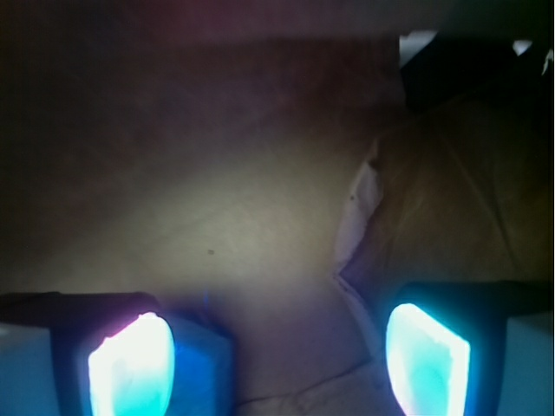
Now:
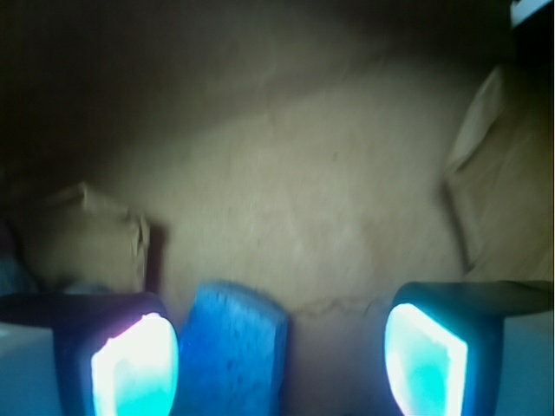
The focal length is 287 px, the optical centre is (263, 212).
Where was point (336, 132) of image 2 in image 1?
[224, 227]
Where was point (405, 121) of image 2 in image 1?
[291, 203]
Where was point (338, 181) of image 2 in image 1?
[237, 280]
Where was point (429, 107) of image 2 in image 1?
[313, 184]
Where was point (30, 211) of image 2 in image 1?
out of view
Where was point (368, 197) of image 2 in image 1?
[270, 292]
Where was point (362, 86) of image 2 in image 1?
[240, 173]
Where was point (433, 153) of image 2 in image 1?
[324, 234]
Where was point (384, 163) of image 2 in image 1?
[279, 252]
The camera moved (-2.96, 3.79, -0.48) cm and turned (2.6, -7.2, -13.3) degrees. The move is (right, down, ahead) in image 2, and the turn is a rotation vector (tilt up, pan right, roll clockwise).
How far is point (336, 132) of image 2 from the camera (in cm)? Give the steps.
Match in image 1: (224, 227)
Lens distortion: small
Without the rotation = (224, 227) rotated by (-2.6, 7.2, 13.3) degrees = (256, 235)
Disparity in y = 235 - 132 = 103 px
Pixels from centre = 235 - 212 = 23 px
Depth = (focal length * move down - pixels from centre * move ahead) / disparity = (287 * 3.79 - 23 * (-0.48)) / 103 = (1087.73 - (-11.04)) / 103 = 1098.77 / 103 = 10.7 cm
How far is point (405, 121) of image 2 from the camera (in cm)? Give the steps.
Match in image 1: (291, 203)
Lens distortion: small
Without the rotation = (291, 203) rotated by (-2.6, 7.2, 13.3) degrees = (328, 227)
Disparity in y = 227 - 121 = 106 px
Pixels from centre = 227 - 212 = 15 px
Depth = (focal length * move down - pixels from centre * move ahead) / disparity = (287 * 3.79 - 15 * (-0.48)) / 106 = (1087.73 - (-7.2)) / 106 = 1094.93 / 106 = 10.3 cm
